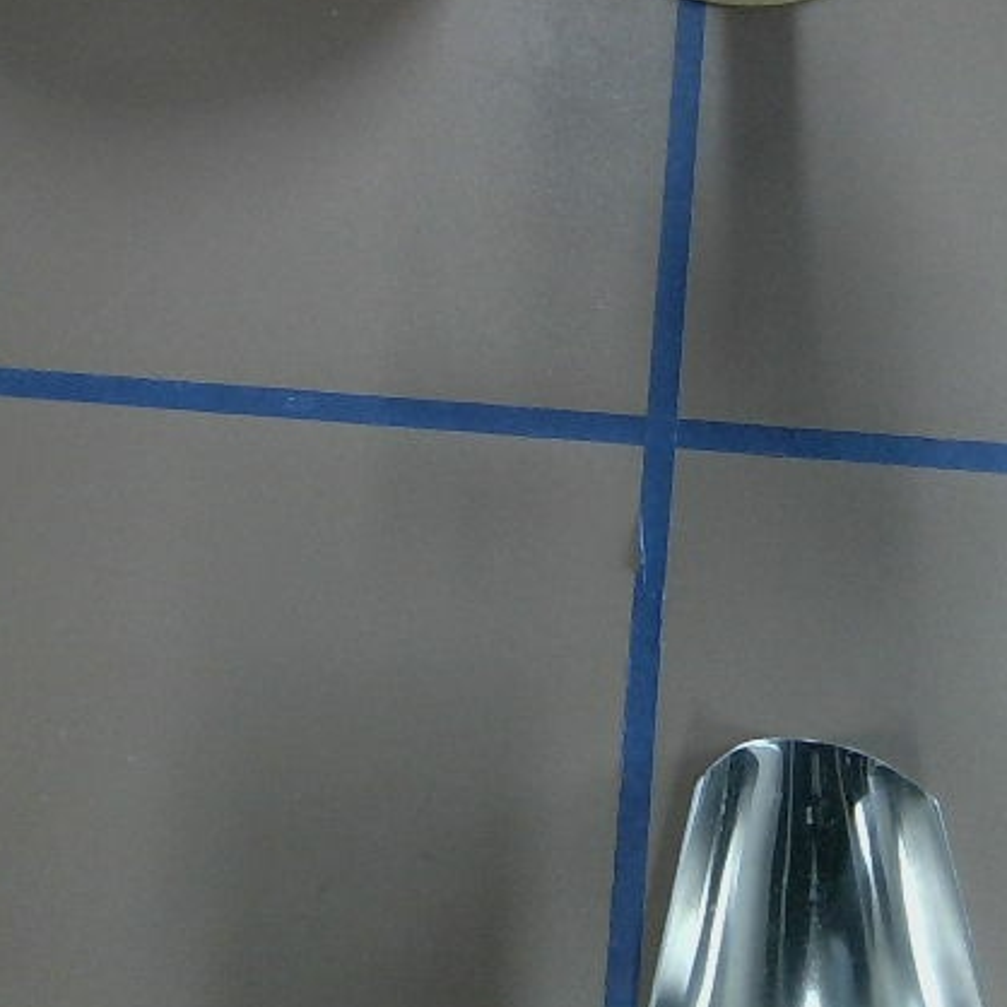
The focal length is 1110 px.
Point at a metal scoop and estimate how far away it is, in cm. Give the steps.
Pixel: (805, 892)
Endpoints: (673, 880), (955, 880)
Apparent size = 955 - 673 = 282 px
Real size: about 8.3 cm
Depth = focal length * real size / apparent size = 1110 * 8.3 / 282 = 32.7 cm
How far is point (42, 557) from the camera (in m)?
0.36
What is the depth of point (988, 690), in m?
0.35
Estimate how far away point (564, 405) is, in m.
0.37
